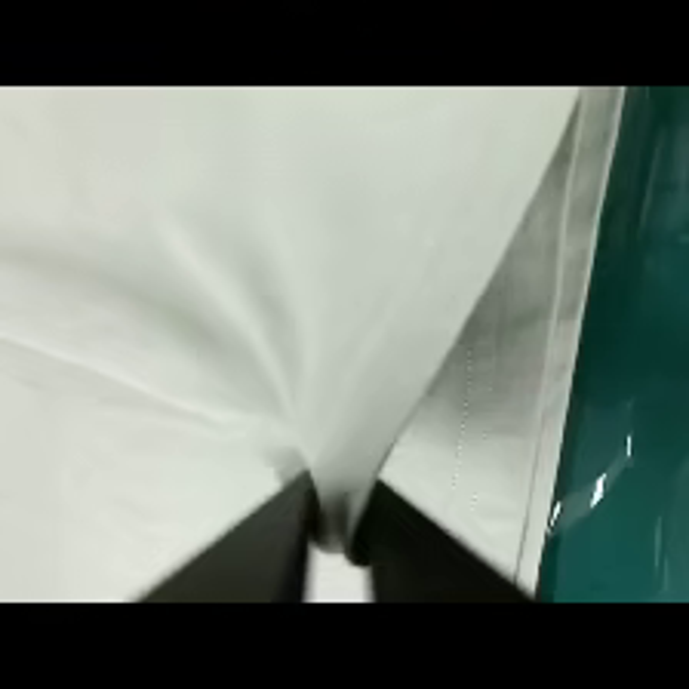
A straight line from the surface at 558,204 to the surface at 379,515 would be 11.0 cm long.
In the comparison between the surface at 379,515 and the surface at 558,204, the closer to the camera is the surface at 379,515.
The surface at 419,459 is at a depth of 24.7 cm.
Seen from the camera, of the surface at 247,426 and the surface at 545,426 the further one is the surface at 247,426.
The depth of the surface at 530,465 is 23.0 cm.
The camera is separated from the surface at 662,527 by 21.9 cm.
